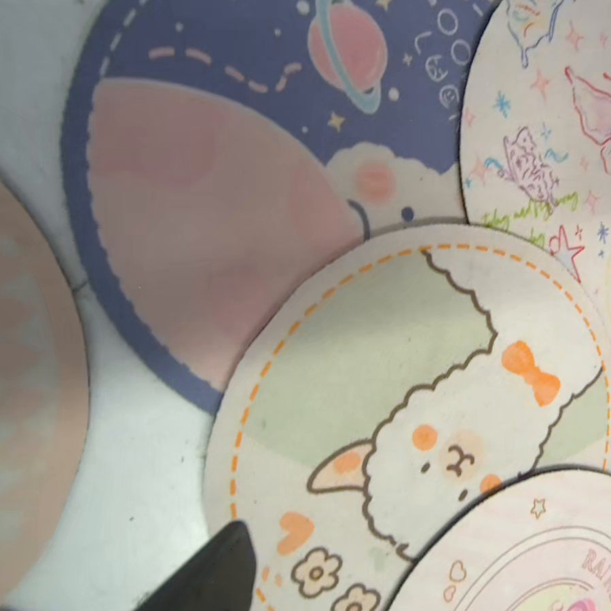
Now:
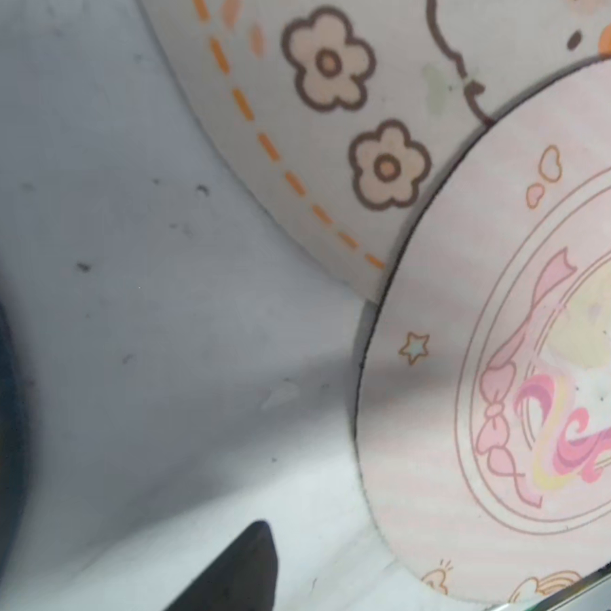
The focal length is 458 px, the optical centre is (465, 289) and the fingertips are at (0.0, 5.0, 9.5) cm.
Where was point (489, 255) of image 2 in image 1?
out of view
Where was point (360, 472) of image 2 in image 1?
out of view
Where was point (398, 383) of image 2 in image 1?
out of view
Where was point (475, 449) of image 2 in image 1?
out of view
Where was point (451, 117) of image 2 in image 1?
[390, 567]
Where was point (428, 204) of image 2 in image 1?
out of view
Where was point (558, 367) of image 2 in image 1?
out of view
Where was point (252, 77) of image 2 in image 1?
[277, 597]
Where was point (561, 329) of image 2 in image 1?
out of view
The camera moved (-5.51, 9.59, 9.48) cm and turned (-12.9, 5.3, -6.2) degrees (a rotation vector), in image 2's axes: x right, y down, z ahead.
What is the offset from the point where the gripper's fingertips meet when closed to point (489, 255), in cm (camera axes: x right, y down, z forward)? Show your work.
In image 1: out of view, so can't triangulate
Depth ≈ 12.3 cm
Right of the camera = (x − centre x) × depth / focal length = (489 − 465) × 12.3 / 458 = 0.6 cm
Down from the camera = (y − centre y) × depth / focal length = (255 − 289) × 12.3 / 458 = -0.9 cm
Offset = (right, down, depth) − fingertips = (0.6, -0.9, 12.3) − (0.0, 5.0, 9.5) = (0.6, -5.9, 2.8) cm
Would closing now pinch that exact spot? no
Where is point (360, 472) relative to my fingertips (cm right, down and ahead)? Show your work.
In image 1: out of view, so can't triangulate
Depth ≈ 12.2 cm
Right of the camera ≈ -2.8 cm
Down from the camera ≈ 4.6 cm
Offset = (right, down, depth) − fingertips = (-2.8, 4.6, 12.2) − (0.0, 5.0, 9.5) = (-2.8, -0.4, 2.7) cm
Would closing now pinch that exact spot? no
